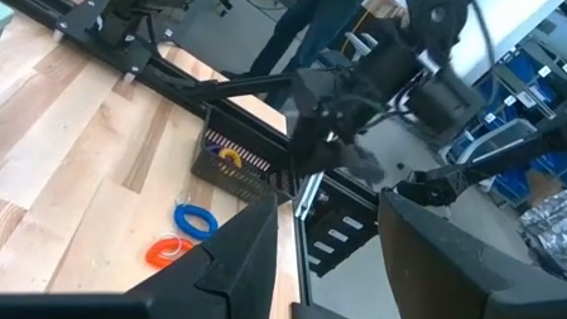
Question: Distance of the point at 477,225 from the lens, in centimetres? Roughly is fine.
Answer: 368 centimetres

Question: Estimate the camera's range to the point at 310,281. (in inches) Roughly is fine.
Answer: 22 inches

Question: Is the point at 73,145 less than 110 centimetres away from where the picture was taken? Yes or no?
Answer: yes

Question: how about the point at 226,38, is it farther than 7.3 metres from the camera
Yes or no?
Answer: no

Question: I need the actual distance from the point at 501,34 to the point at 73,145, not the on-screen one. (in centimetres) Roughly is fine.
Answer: 427 centimetres

